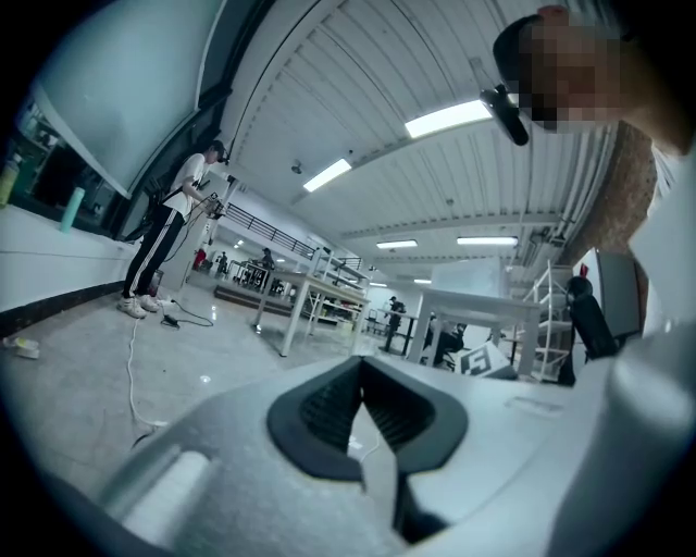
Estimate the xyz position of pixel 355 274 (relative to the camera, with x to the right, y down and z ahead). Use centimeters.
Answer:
(2.6, -5.2, 439.7)

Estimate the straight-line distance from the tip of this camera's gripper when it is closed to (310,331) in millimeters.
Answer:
2481

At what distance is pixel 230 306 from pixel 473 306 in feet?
9.657

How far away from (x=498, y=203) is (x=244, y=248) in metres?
6.514

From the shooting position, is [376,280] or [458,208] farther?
[376,280]

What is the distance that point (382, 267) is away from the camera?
4.855 m

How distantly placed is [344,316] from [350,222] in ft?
8.403

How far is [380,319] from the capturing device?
4.583m

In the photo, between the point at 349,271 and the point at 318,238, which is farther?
the point at 318,238

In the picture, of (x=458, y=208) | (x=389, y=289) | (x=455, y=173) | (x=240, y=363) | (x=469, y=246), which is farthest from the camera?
(x=389, y=289)

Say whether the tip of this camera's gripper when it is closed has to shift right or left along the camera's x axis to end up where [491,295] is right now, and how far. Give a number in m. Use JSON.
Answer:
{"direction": "right", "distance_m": 0.658}

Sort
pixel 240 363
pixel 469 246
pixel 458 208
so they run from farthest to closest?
1. pixel 469 246
2. pixel 458 208
3. pixel 240 363

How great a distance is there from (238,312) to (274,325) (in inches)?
22.30

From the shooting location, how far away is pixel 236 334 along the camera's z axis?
1268mm

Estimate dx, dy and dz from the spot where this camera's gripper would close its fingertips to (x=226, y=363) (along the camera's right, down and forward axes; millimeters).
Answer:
(-766, 468, 655)

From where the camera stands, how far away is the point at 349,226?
14.438 feet

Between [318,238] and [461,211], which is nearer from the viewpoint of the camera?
[461,211]

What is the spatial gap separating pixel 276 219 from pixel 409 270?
4.426m

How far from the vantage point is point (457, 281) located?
0.856m

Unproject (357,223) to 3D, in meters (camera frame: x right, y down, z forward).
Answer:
(0.081, -1.382, 4.146)

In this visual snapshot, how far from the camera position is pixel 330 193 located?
3241 mm

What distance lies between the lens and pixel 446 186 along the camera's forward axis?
2.254 metres

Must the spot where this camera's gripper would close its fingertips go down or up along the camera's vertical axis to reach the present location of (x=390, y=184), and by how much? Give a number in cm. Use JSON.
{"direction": "up", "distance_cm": 166.1}

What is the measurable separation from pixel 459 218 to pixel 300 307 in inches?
127.31

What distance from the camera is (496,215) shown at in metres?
2.328

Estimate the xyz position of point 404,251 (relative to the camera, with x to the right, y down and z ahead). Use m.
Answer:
(1.515, -0.755, 4.840)

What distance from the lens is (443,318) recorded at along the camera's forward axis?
49.35 inches
